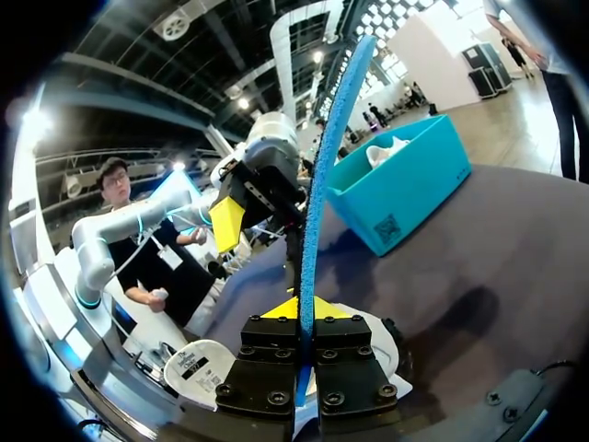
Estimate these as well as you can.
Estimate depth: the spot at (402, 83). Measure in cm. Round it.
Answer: 488 cm.
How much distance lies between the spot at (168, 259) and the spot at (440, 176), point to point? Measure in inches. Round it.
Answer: 45 in.
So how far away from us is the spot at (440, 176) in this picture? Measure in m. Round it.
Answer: 0.30 m.
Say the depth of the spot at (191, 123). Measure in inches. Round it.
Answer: 185 in.
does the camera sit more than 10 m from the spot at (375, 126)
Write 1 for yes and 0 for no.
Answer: 0
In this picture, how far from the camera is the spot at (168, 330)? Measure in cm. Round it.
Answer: 216 cm.
